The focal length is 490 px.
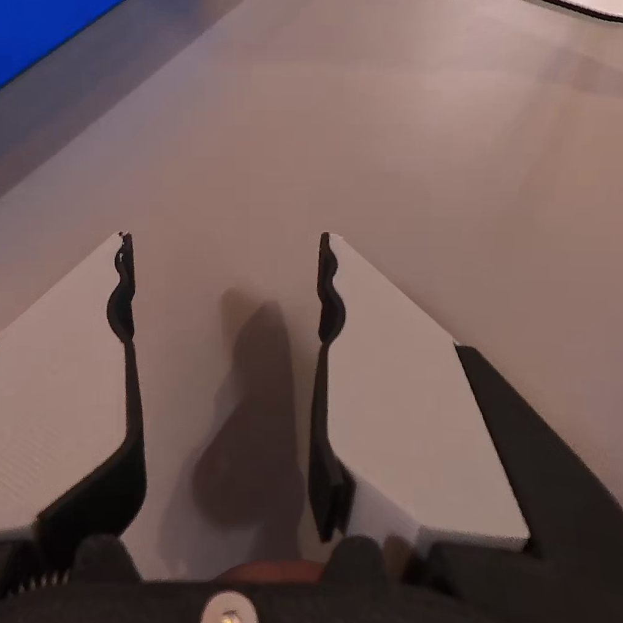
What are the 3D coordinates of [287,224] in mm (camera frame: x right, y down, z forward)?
(-11, -37, 204)

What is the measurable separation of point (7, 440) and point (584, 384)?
0.583 feet

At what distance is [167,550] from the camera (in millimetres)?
148

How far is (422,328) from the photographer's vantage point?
10.1cm

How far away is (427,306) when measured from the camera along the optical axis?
193mm

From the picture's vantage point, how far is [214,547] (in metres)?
0.150

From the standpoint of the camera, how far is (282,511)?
15.7 cm

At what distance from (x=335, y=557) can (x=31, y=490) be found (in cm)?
4.0

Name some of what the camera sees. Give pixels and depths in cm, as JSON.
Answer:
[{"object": "grey table", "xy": [435, 140], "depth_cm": 23.0}]

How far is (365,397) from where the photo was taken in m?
0.084

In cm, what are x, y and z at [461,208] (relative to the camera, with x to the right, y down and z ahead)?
(5.9, -4.3, 21.4)

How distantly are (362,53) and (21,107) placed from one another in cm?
17.5

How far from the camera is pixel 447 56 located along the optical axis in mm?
256

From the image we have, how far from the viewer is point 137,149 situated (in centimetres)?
21.5
